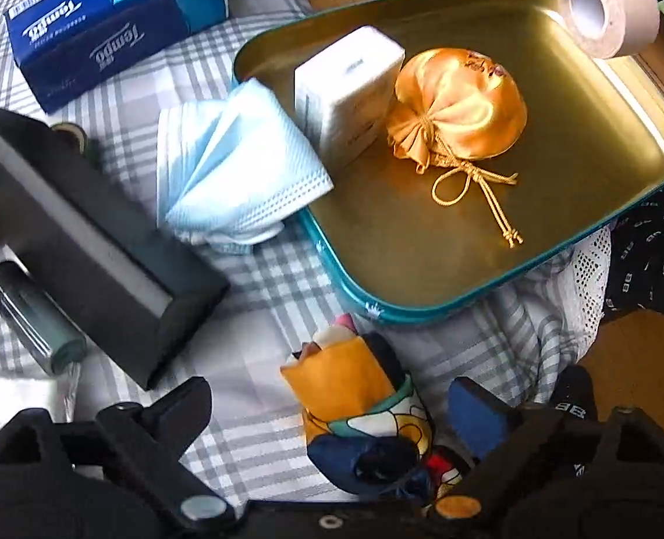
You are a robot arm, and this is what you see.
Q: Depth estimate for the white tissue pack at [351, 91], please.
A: 0.177 m
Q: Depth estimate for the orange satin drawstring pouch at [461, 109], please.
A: 0.218 m
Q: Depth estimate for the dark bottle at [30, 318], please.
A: 0.176 m
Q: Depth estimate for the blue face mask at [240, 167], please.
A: 0.177 m
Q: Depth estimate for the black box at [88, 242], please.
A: 0.148 m
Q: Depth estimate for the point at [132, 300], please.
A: 0.148 m
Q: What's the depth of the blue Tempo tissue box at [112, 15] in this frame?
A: 0.223 m
